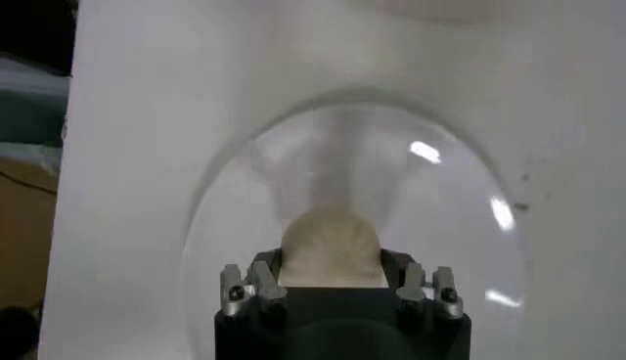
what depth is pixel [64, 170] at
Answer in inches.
11.2 in
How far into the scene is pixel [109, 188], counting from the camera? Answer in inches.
11.4 in
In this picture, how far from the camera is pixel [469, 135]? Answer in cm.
32.6 cm
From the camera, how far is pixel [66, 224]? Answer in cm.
28.7 cm
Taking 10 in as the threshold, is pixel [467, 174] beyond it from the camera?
Yes
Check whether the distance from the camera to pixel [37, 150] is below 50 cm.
No
